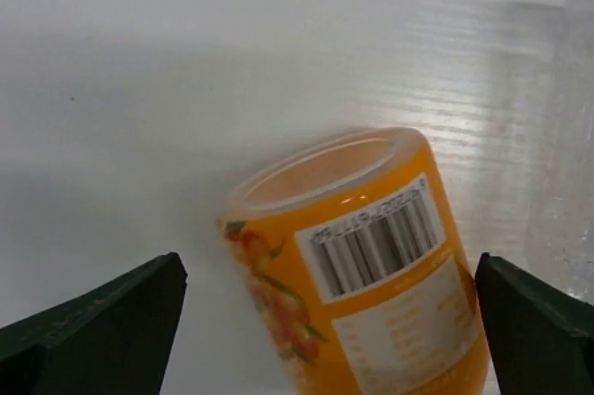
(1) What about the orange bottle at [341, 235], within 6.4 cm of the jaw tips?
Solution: yes
